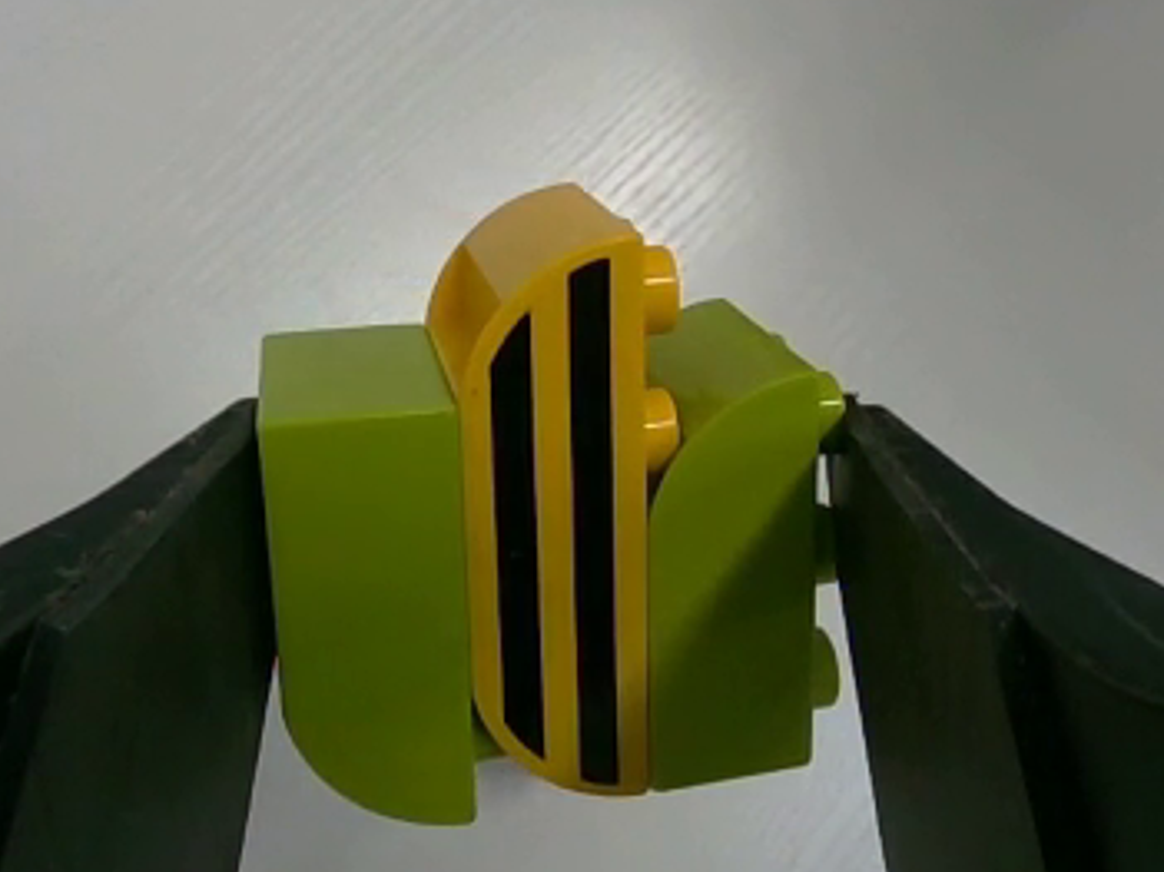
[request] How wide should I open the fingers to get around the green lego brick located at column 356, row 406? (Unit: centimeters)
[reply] approx. 1.8 centimeters
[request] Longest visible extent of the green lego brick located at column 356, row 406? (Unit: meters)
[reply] approx. 0.051 meters
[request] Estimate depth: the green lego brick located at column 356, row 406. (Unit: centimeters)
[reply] approx. 12.7 centimeters
